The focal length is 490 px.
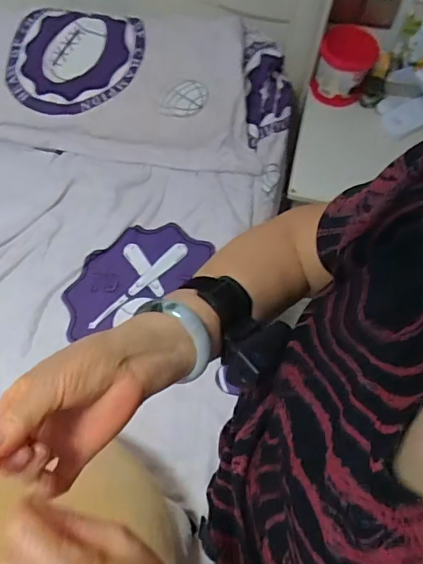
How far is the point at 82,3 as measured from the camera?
1.34m

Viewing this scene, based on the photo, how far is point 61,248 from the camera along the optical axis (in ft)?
3.54

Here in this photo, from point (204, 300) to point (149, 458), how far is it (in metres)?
0.61

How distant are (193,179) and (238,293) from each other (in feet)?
2.55

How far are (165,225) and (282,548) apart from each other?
2.693 ft

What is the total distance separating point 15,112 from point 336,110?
0.81 m

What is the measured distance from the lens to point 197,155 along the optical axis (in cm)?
115.0

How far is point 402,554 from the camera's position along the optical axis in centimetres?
23.5

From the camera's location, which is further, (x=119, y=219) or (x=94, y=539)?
(x=119, y=219)

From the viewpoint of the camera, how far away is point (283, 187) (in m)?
1.19

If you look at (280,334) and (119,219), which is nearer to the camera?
(280,334)

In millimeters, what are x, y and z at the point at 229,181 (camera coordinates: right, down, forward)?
(39, -230, 1136)

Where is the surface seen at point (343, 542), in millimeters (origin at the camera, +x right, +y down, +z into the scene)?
(72, 143, 266)

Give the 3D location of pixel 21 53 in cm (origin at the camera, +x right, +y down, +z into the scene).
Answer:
(-46.2, -55.5, 118.9)

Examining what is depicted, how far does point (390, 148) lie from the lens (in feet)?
4.16

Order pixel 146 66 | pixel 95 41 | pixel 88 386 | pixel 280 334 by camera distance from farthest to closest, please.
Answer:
pixel 95 41 → pixel 146 66 → pixel 280 334 → pixel 88 386

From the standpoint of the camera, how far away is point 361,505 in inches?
10.56

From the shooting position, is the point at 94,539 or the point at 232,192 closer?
the point at 94,539

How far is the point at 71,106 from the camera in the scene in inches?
45.29

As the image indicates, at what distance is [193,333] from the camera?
0.36 m

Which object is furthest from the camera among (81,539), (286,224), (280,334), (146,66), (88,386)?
(146,66)

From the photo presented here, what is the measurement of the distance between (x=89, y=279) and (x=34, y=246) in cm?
15.0

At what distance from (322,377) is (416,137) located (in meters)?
1.14
